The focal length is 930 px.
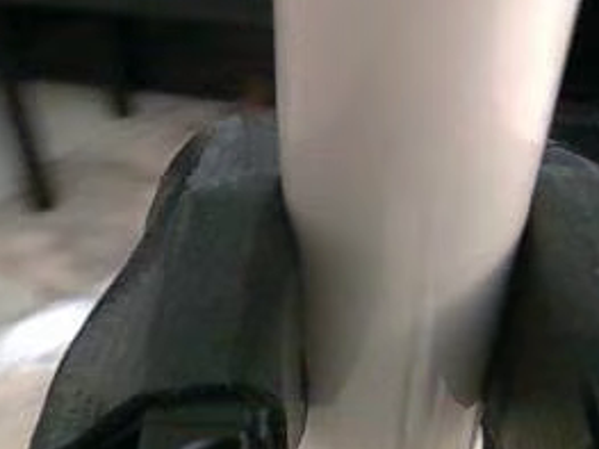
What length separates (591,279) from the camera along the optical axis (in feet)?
0.23

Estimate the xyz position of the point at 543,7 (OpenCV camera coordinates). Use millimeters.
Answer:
(17, -15, 61)

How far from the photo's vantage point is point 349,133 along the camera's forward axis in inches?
2.66

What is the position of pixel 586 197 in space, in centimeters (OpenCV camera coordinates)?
(2.4, -0.2, 7.7)

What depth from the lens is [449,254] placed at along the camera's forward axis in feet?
0.24

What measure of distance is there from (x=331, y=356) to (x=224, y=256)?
1.9 centimetres

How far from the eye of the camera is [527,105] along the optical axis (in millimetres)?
67

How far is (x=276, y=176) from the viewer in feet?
0.27

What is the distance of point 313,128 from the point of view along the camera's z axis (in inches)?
2.74

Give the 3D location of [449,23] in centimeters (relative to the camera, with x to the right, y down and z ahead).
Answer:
(1.0, -1.3, 6.0)

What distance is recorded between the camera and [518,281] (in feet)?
0.26

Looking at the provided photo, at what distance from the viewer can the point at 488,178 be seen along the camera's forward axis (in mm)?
69

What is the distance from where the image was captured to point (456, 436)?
3.71 inches
